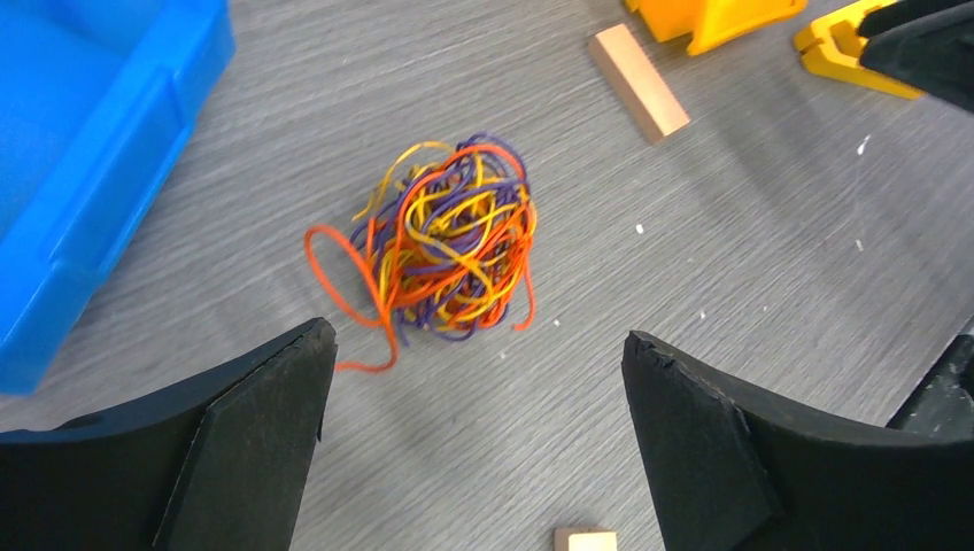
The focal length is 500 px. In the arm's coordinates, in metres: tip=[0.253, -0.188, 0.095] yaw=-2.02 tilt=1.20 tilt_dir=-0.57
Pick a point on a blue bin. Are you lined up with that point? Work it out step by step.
Blue bin: at (76, 92)
Going straight down, the gripper lands at: (421, 370)
Error right in the picture ≈ -0.153 m
Error up in the picture ≈ 0.108 m
Picture right, in the arm's axes = (cos(yaw), sin(yaw)) = (cos(-2.02), sin(-2.02)) = (-0.434, -0.901)
Picture up, in the arm's axes = (-sin(yaw), cos(yaw)) = (0.901, -0.434)
Move = error right × picture right + error up × picture up = -0.153 × (-0.434, -0.901) + 0.108 × (0.901, -0.434) = (0.164, 0.091) m
New position = tip + move = (0.253, -0.188) + (0.164, 0.091) = (0.417, -0.097) m
Length of the move = √(0.164² + 0.091²) = 0.188 m
Lined up (within 0.02 m)? 0.188 ≥ 0.02, so no
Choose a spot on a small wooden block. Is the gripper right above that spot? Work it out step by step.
Small wooden block: at (617, 52)
Going straight down, the gripper lands at: (421, 370)
Error right in the picture ≈ 0.108 m
Error up in the picture ≈ 0.194 m
Picture right, in the arm's axes = (cos(yaw), sin(yaw)) = (cos(-2.02), sin(-2.02)) = (-0.434, -0.901)
Picture up, in the arm's axes = (-sin(yaw), cos(yaw)) = (0.901, -0.434)
Move = error right × picture right + error up × picture up = 0.108 × (-0.434, -0.901) + 0.194 × (0.901, -0.434) = (0.128, -0.182) m
New position = tip + move = (0.253, -0.188) + (0.128, -0.182) = (0.381, -0.370) m
Length of the move = √(0.128² + (-0.182)²) = 0.223 m
Lined up (within 0.02 m)? 0.223 ≥ 0.02, so no
